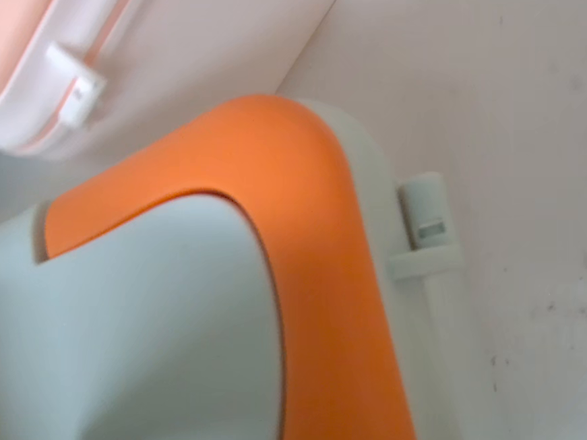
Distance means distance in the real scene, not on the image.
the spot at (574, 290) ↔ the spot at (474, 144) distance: 8.0 centimetres
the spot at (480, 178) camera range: 23.9 centimetres
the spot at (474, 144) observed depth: 24.3 centimetres
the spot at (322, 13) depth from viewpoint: 27.4 centimetres
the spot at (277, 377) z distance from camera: 9.8 centimetres
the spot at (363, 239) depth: 9.8 centimetres
